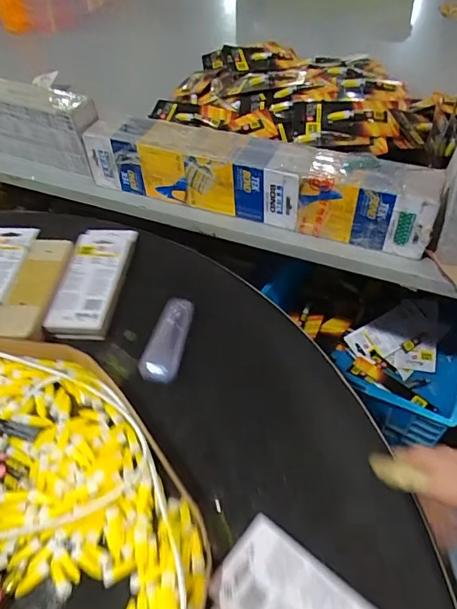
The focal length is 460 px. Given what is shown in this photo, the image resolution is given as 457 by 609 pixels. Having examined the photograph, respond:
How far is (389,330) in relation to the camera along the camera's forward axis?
34.85 inches

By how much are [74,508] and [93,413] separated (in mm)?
98

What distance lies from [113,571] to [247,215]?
0.473m

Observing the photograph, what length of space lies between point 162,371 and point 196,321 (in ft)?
0.262

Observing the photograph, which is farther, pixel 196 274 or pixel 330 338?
pixel 330 338

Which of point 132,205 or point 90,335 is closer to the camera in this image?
point 90,335

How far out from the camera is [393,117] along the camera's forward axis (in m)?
0.709

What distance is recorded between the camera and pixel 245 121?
778 millimetres

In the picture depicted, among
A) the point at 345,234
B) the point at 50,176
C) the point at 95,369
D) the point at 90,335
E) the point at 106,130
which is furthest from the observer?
the point at 50,176

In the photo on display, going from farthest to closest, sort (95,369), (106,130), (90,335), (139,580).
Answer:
1. (106,130)
2. (90,335)
3. (95,369)
4. (139,580)

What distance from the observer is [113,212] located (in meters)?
0.742

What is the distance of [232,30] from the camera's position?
1984 mm

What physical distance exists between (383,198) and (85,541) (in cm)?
49.0

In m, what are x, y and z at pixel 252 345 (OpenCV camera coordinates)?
(0.029, 0.049, 0.539)

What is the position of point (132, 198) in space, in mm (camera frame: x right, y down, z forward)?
(-152, -168, 725)

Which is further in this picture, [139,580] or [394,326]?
[394,326]

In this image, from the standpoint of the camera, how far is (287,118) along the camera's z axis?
30.73 inches

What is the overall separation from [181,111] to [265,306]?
0.460 m

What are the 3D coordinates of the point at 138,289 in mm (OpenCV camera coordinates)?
(-116, -19, 586)

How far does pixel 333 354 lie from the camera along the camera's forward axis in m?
0.862

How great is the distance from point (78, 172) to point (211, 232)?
27.6 centimetres

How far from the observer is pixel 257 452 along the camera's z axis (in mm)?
451

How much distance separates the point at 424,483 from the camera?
1.288ft
